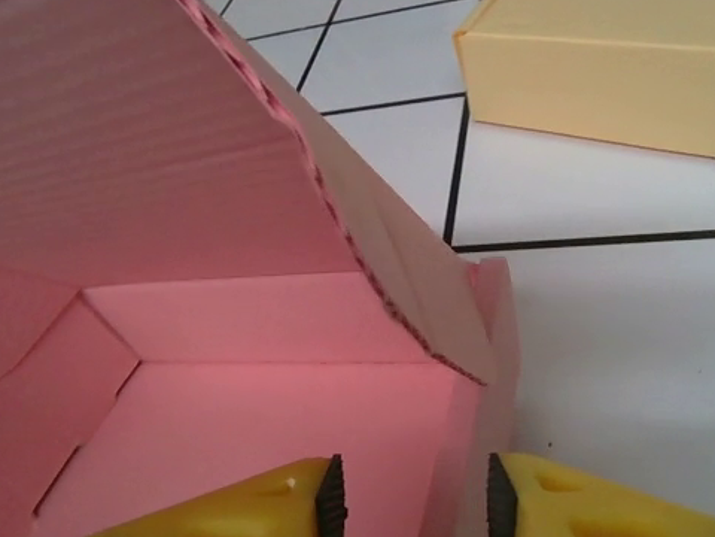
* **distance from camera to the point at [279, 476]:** 8.2 cm
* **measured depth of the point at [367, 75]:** 32.1 cm
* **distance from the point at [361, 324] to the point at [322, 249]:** 3.8 cm
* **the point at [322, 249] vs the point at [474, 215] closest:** The point at [322, 249]
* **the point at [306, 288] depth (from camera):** 17.3 cm
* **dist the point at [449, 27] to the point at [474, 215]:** 15.3 cm
